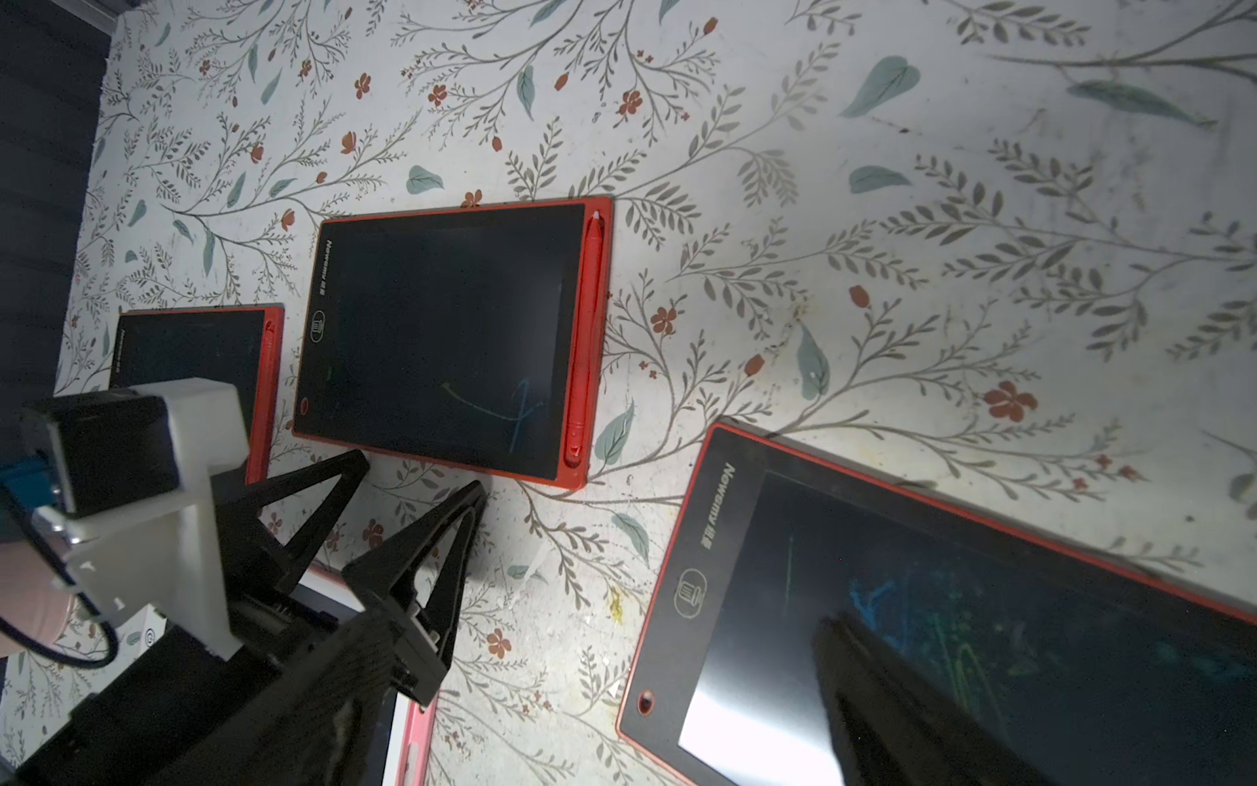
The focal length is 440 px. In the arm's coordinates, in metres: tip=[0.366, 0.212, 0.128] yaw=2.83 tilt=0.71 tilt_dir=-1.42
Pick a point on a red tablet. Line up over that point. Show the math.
Red tablet: pixel (220, 345)
Spot straight below the gripper: (702, 546)
Error right in the picture ≈ -0.366 m
Error up in the picture ≈ 0.115 m
Picture right, in the arm's axes = (cos(yaw), sin(yaw)) = (cos(2.83), sin(2.83)) = (-0.952, 0.307)
Picture up, in the arm's axes = (-sin(yaw), cos(yaw)) = (-0.307, -0.952)
Move = error right × picture right + error up × picture up = -0.366 × (-0.952, 0.307) + 0.115 × (-0.307, -0.952) = (0.313, -0.222) m
Target = tip + move = (0.366, 0.212) + (0.313, -0.222) = (0.679, -0.010) m
Distance to move = √(0.313² + (-0.222)²) = 0.384 m
Lined up to begin with (within 0.02 m)? 0.384 ≥ 0.02, so no
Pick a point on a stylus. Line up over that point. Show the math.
Stylus: pixel (591, 257)
Spot straight below the gripper: (702, 546)
Error right in the picture ≈ -0.053 m
Error up in the picture ≈ 0.133 m
Picture right, in the arm's axes = (cos(yaw), sin(yaw)) = (cos(2.83), sin(2.83)) = (-0.952, 0.307)
Picture up, in the arm's axes = (-sin(yaw), cos(yaw)) = (-0.307, -0.952)
Move = error right × picture right + error up × picture up = -0.053 × (-0.952, 0.307) + 0.133 × (-0.307, -0.952) = (0.010, -0.143) m
Target = tip + move = (0.366, 0.212) + (0.010, -0.143) = (0.376, 0.069) m
Distance to move = √(0.010² + (-0.143)²) = 0.143 m
Lined up to begin with (within 0.02 m)? 0.143 ≥ 0.02, so no
